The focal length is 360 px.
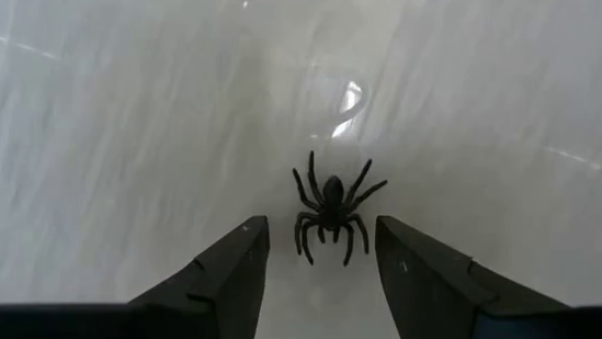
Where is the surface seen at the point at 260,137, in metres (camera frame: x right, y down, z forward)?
(-0.012, -0.009, 0.105)

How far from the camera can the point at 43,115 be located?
9.7 centimetres

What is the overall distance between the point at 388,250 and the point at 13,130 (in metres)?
0.11

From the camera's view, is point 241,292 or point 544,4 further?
point 544,4

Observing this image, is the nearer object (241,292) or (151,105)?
(241,292)

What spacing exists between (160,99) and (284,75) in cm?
3.6

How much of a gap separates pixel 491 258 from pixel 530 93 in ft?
0.18

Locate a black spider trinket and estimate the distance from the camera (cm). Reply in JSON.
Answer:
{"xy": [332, 206], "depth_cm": 11.1}

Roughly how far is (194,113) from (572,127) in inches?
4.76

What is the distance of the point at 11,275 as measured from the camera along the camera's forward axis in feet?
0.34

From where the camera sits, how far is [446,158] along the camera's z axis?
4.49 inches

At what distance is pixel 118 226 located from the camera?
104 millimetres

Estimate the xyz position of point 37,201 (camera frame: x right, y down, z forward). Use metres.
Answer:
(-0.077, 0.009, 0.100)

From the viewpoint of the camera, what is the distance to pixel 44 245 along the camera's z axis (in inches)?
4.03

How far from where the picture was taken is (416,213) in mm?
116

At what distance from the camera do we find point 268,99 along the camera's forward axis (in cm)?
10.4

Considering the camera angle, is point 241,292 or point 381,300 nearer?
point 241,292

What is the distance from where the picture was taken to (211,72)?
0.10m
